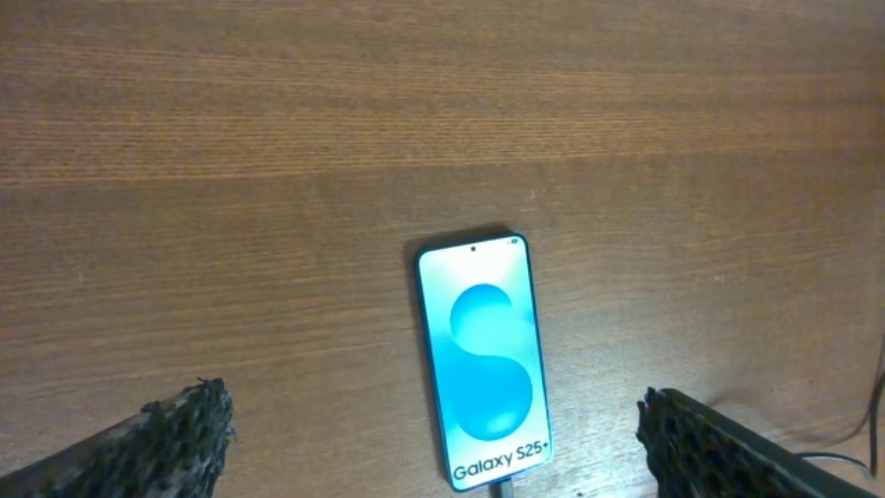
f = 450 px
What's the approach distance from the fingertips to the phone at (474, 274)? 7.0 in.
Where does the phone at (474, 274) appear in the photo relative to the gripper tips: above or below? Above.
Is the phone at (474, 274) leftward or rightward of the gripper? Right.
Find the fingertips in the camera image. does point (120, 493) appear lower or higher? Lower.
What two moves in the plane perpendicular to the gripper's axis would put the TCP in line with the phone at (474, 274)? Right by 0.8 in and down by 2.6 in.
